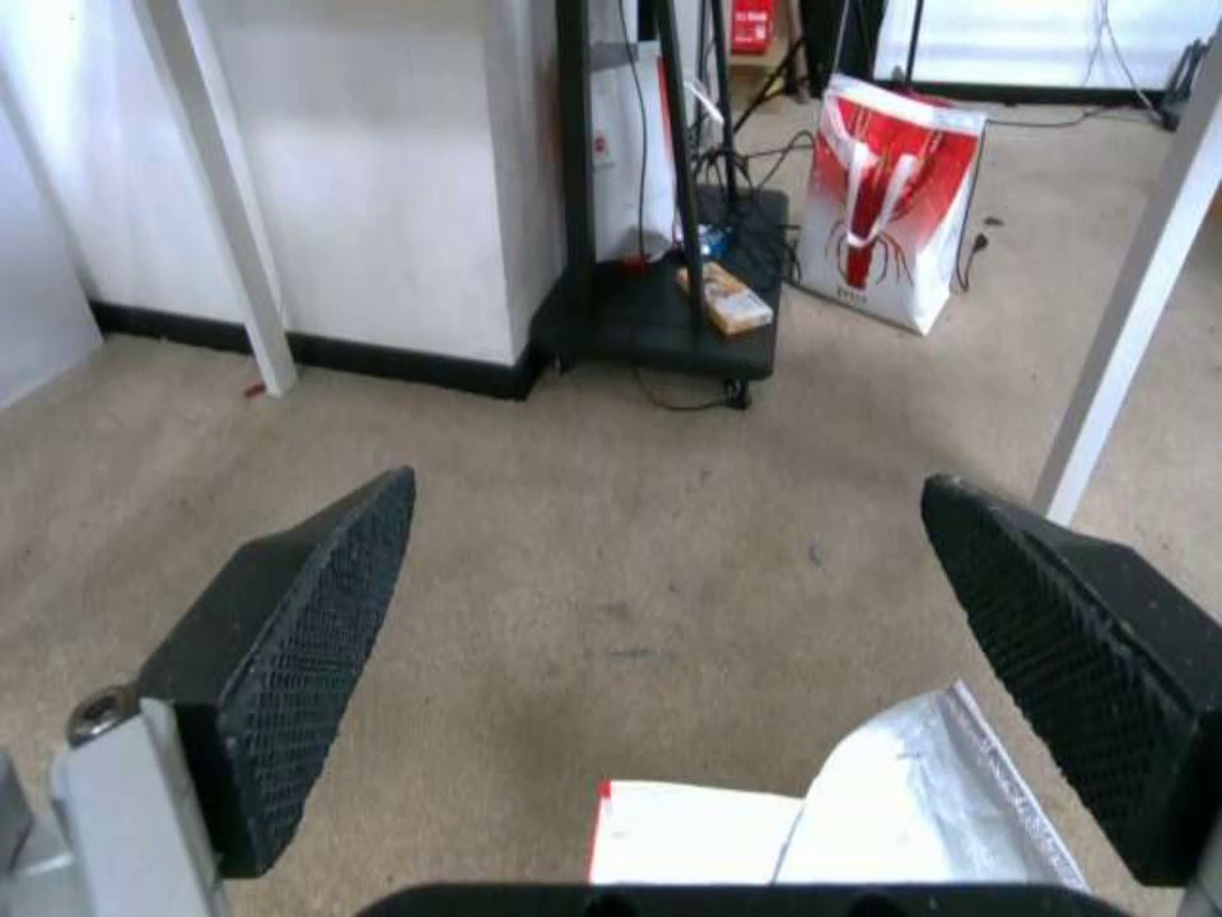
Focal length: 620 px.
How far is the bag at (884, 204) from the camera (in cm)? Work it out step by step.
Real size ≈ 28.9 cm
Opposite edges: (807, 190), (963, 220)
Size in pixels = sqrt((963 - 807)^2 + (220 - 190)^2) = 159 px
Distance = focal length * real size / size in pixels = 620 * 28.9 / 159 = 112.7 cm
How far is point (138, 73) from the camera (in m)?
0.975
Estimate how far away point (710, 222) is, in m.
1.325
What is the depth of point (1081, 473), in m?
0.756
